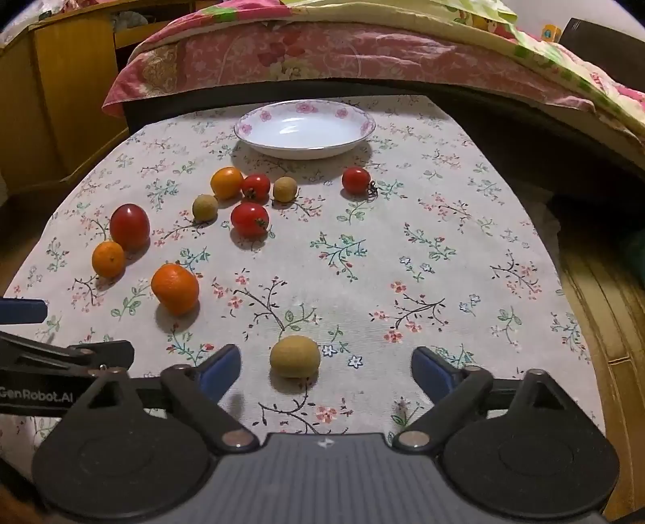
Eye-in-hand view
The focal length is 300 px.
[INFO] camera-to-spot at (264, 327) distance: 20.2 centimetres.
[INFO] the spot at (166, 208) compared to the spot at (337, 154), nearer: The spot at (166, 208).
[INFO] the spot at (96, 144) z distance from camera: 69.3 centimetres.
